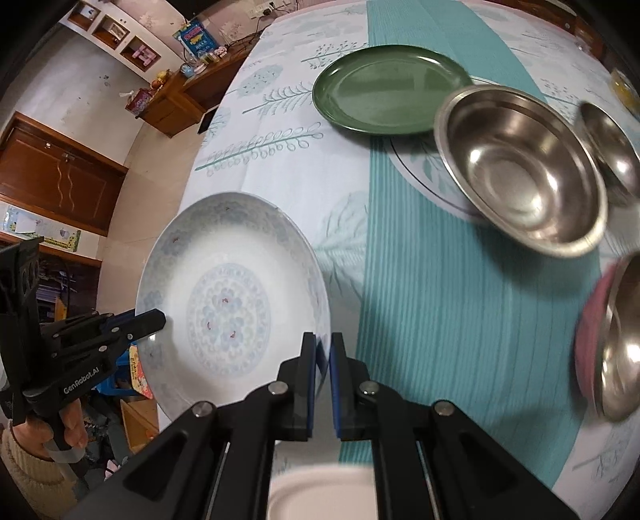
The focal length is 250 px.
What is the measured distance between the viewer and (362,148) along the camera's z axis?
0.666 feet

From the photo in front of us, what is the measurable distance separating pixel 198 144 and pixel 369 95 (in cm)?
186.6

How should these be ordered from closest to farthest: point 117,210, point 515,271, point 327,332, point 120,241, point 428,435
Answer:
1. point 428,435
2. point 327,332
3. point 515,271
4. point 120,241
5. point 117,210

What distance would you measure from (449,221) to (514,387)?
139mm

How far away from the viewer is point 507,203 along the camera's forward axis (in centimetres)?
15.0

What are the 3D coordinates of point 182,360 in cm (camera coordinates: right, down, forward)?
(-11.0, 6.7, 16.4)

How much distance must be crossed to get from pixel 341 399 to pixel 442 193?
170 millimetres

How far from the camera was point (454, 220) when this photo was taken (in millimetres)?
165

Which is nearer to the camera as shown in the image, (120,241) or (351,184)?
(351,184)

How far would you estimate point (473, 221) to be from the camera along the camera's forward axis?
159 millimetres

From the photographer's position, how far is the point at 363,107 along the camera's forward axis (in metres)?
0.21

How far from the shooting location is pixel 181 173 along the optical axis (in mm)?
1534

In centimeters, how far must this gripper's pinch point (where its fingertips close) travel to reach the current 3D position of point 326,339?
1.6

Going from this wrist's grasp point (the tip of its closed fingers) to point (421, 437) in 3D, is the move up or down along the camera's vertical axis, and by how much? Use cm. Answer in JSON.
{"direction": "down", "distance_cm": 1.8}

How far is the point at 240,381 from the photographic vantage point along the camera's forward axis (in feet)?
0.49

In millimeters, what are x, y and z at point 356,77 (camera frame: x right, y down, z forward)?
(41, -233, 216)

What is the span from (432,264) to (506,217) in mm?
77

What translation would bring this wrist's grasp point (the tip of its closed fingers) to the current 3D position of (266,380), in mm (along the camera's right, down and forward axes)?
(-35, 29, 12)

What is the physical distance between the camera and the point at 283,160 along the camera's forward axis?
23.2cm

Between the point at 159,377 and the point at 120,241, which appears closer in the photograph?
the point at 159,377

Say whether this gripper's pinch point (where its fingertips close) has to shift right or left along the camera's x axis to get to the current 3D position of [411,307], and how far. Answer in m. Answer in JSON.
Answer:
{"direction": "right", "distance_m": 0.064}

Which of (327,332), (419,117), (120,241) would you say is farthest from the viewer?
(120,241)

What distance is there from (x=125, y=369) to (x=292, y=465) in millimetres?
1409

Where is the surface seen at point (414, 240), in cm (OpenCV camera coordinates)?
(7.0, -2.7, 17.4)

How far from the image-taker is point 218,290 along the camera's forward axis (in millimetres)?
166

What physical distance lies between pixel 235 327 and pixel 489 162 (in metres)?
0.24

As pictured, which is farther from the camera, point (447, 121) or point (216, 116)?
point (216, 116)
